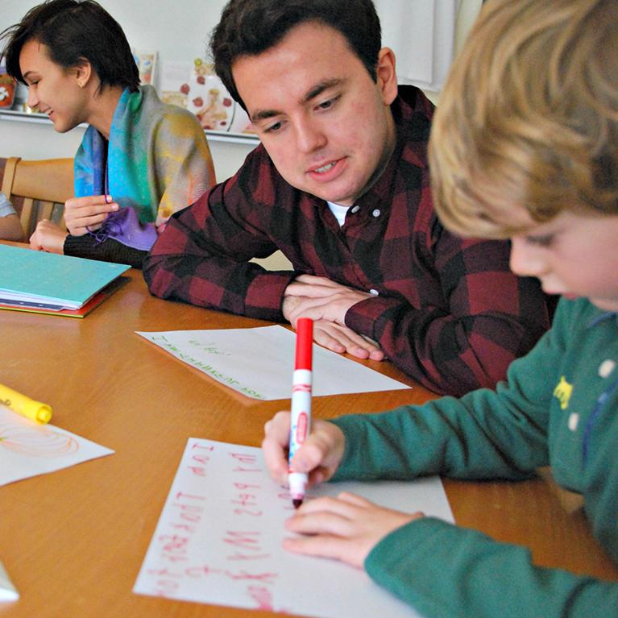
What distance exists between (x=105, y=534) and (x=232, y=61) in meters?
0.82

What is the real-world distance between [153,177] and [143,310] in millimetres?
853

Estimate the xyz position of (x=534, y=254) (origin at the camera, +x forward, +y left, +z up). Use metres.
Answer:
(0.55, -0.16, 0.04)

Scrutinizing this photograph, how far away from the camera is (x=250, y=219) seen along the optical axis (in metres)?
1.42

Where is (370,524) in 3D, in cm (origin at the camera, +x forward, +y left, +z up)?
(56, -5, -16)

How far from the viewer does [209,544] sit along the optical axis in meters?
0.56

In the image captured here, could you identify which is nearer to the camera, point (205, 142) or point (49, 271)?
point (49, 271)

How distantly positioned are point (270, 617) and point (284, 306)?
0.81 meters

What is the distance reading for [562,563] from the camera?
1.94 feet

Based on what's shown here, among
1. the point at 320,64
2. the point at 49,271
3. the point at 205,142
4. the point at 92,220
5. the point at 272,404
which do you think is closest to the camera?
the point at 272,404

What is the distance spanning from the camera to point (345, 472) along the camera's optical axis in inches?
26.7

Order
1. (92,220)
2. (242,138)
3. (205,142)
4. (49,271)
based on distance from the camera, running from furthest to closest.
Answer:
(242,138) > (205,142) > (92,220) > (49,271)

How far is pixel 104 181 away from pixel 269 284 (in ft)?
3.40

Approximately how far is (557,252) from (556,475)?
0.26 m

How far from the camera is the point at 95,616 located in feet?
1.55

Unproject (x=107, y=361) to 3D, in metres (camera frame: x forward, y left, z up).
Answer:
(0.98, 0.26, -0.07)

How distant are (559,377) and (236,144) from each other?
2.34 meters

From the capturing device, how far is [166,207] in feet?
6.30

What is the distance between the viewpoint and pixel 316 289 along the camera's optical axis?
1.27 m

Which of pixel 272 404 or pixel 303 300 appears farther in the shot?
pixel 303 300

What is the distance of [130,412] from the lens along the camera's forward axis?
81 cm

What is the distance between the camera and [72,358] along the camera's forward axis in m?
0.97

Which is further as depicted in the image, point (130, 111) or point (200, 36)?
point (200, 36)
